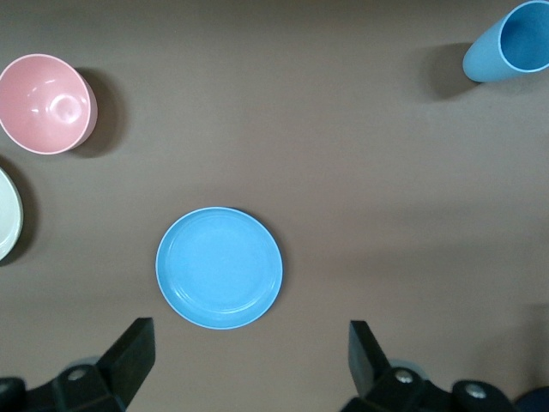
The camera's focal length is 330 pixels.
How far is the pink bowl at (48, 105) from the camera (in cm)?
45.3
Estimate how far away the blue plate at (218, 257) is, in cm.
53.3
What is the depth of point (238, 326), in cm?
53.4
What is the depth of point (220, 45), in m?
0.49
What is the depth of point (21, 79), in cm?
47.3
